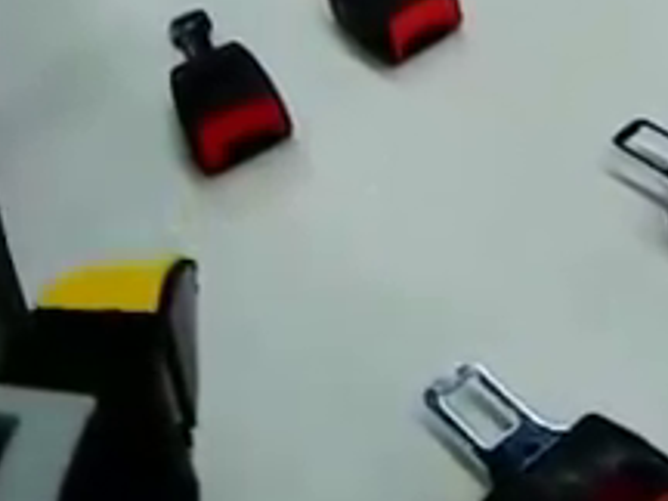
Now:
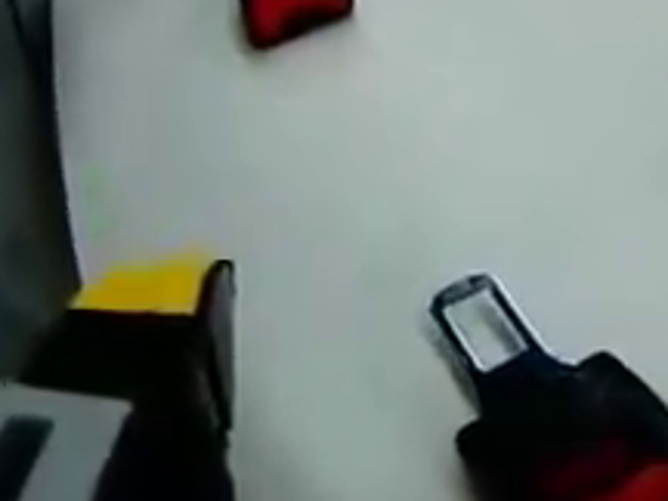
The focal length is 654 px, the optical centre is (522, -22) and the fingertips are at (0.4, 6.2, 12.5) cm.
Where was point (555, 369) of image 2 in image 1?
[549, 436]
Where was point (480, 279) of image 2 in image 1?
[466, 369]
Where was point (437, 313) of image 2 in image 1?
[431, 404]
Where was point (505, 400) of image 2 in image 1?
[511, 470]
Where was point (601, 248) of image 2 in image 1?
[565, 326]
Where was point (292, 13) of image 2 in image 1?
[236, 140]
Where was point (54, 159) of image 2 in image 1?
[5, 286]
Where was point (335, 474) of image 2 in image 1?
out of view
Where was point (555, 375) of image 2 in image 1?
[551, 441]
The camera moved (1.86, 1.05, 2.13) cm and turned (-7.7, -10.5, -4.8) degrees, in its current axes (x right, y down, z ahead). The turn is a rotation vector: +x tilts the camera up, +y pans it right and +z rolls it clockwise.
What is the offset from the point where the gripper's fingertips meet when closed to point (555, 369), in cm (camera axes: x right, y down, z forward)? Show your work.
Same point in image 1: (549, 436)
Lens distortion: too large to triangulate
Estimated depth ≈ 14.2 cm
Right of the camera ≈ 0.8 cm
Down from the camera ≈ 9.8 cm
From the fingertips = (right, down, depth) - fingertips = (0.8, 9.8, 14.2) - (0.4, 6.2, 12.5) = (0.4, 3.6, 1.7) cm
Would the fingertips close on that exact spot? no
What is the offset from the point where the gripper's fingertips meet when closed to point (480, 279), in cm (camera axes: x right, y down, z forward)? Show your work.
Same point in image 1: (466, 369)
Lens distortion: too large to triangulate
Estimated depth ≈ 17.4 cm
Right of the camera ≈ -1.2 cm
Down from the camera ≈ 8.7 cm
From the fingertips = (right, down, depth) - fingertips = (-1.2, 8.7, 17.4) - (0.4, 6.2, 12.5) = (-1.6, 2.5, 4.9) cm
Would the fingertips close on that exact spot? no
